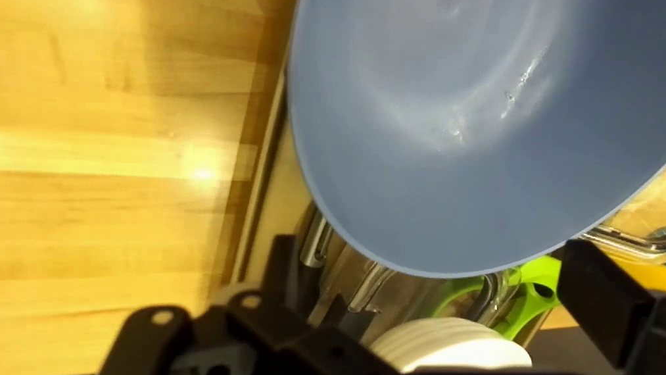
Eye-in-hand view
estimated depth of the spot at pixel (303, 8): 17.3 centimeters
depth reading for the blue bowl at pixel (467, 163): 35.0 centimeters
nearest to cam (the spot at pixel (401, 308)|the tabletop at pixel (65, 229)): the tabletop at pixel (65, 229)
range to the spot at pixel (114, 44): 26.5 centimeters
excess range of the spot at pixel (249, 281) relative to the spot at pixel (248, 141): 4.9 centimeters
